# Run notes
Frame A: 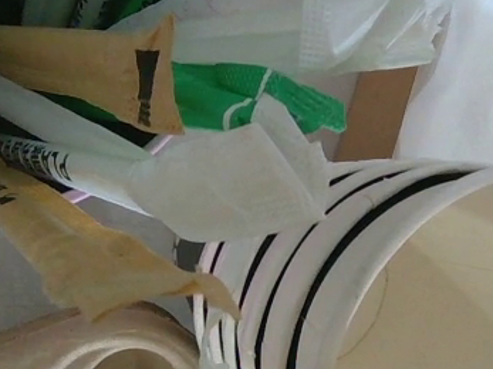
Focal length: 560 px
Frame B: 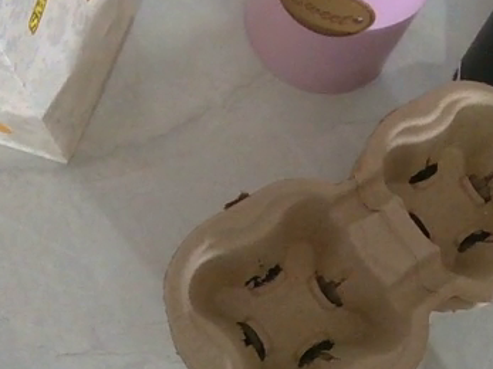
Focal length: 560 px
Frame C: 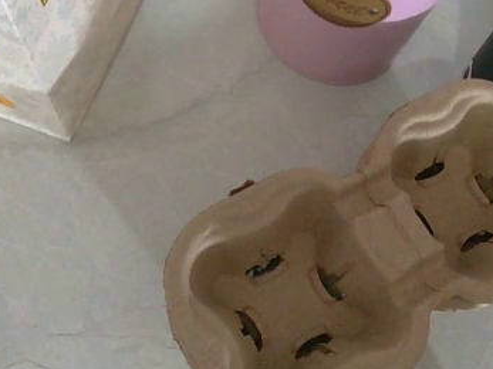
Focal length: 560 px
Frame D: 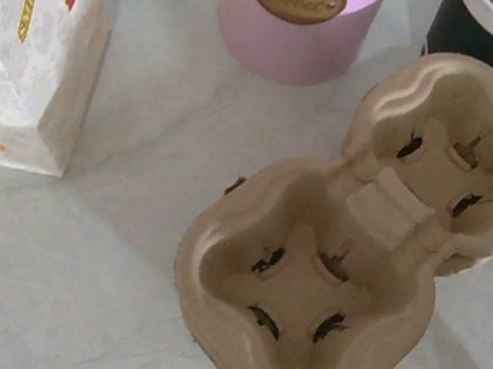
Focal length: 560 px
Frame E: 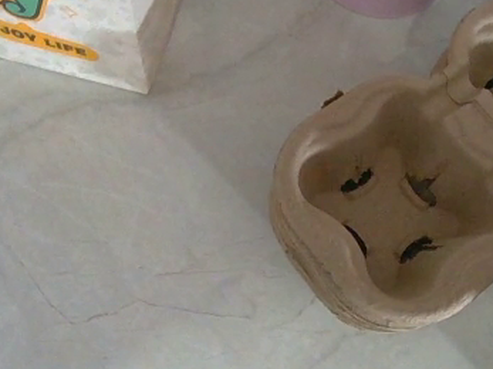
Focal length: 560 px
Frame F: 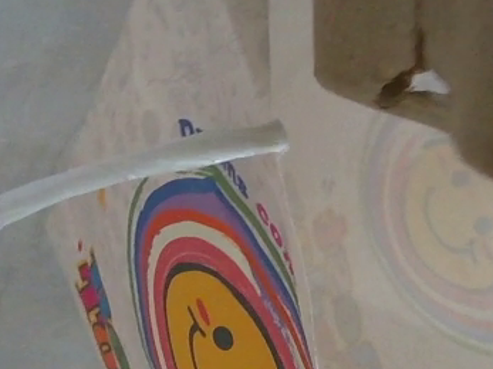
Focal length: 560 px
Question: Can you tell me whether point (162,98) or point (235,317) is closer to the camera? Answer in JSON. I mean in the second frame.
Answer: {"estimate": "point (235,317)"}

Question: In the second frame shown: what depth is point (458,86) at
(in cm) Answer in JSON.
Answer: {"estimate_cm": 29.1}

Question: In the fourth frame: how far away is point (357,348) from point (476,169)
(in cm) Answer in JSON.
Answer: {"estimate_cm": 14.7}

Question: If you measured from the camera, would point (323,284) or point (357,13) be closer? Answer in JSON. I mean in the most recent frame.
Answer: {"estimate": "point (357,13)"}

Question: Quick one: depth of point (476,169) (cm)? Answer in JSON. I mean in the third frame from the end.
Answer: {"estimate_cm": 32.3}

